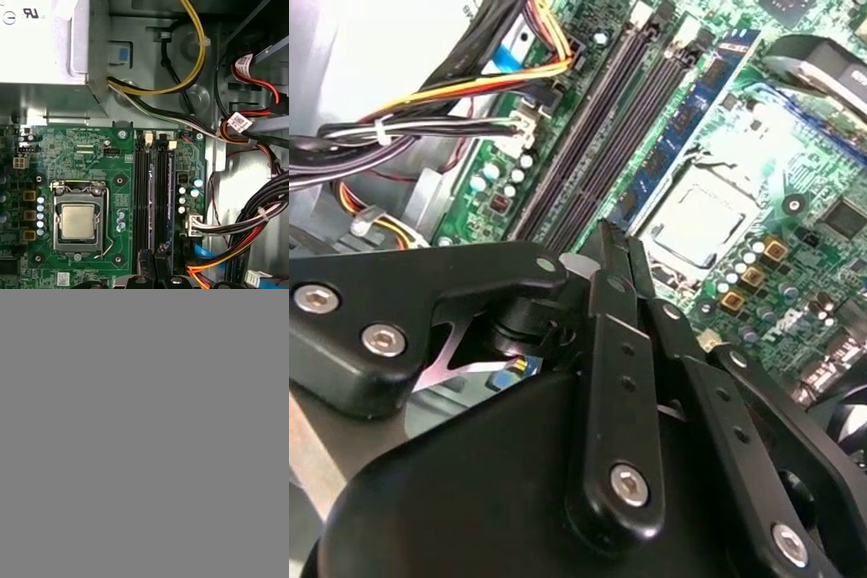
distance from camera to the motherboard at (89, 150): 25.6 centimetres
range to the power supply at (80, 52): 11.6 centimetres
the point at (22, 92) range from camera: 13.5 centimetres
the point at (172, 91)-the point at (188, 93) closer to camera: the point at (172, 91)
